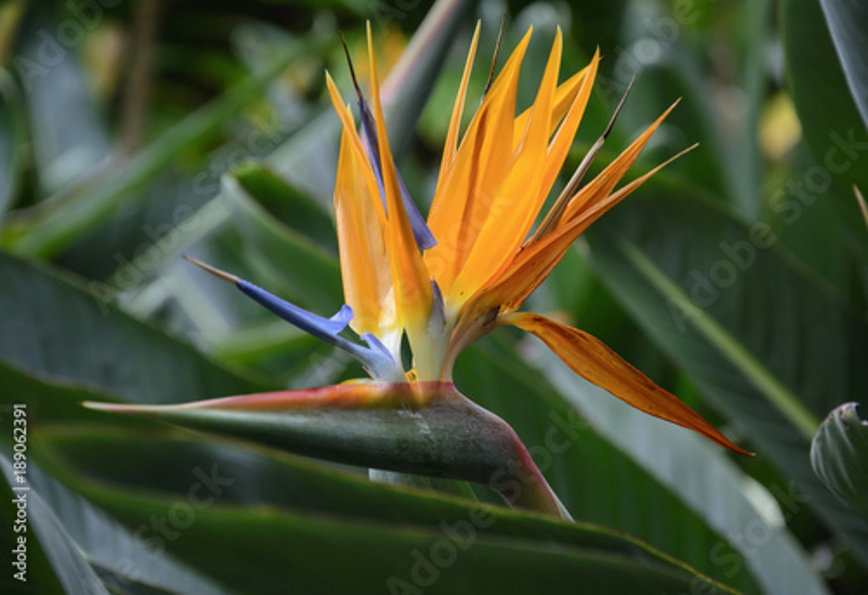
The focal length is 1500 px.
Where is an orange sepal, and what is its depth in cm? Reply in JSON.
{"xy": [615, 375], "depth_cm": 50.9}
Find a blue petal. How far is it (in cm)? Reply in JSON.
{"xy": [330, 332], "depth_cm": 52.3}
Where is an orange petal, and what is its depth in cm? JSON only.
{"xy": [400, 231], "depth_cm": 50.9}
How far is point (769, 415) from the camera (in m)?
0.77
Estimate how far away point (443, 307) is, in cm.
54.0
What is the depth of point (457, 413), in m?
0.50
